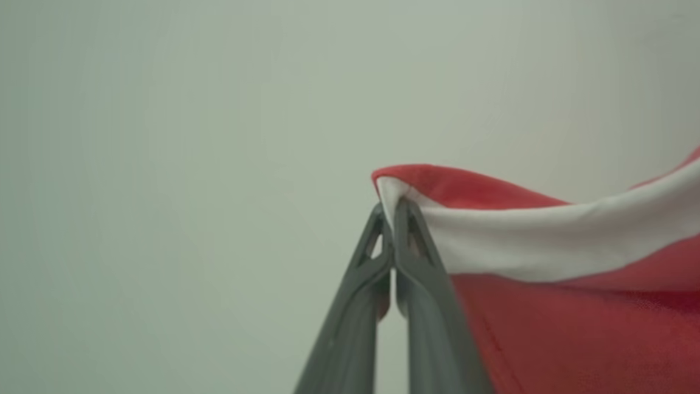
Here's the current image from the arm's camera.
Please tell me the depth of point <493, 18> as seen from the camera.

49.6 cm

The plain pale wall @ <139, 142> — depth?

46.8 cm

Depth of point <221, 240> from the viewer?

45.0 cm

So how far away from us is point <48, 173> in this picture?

46.3 cm

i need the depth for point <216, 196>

45.7 cm

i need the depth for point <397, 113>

47.7 cm

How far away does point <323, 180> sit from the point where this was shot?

46.5 cm

